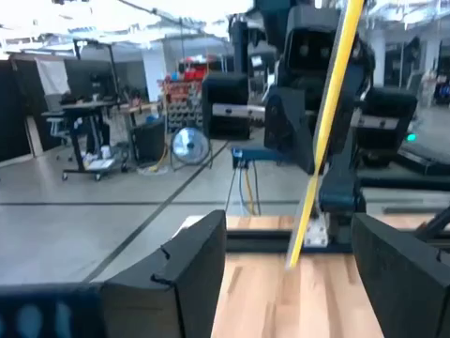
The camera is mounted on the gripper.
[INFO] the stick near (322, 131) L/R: Right
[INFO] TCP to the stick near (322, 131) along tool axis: 11 centimeters
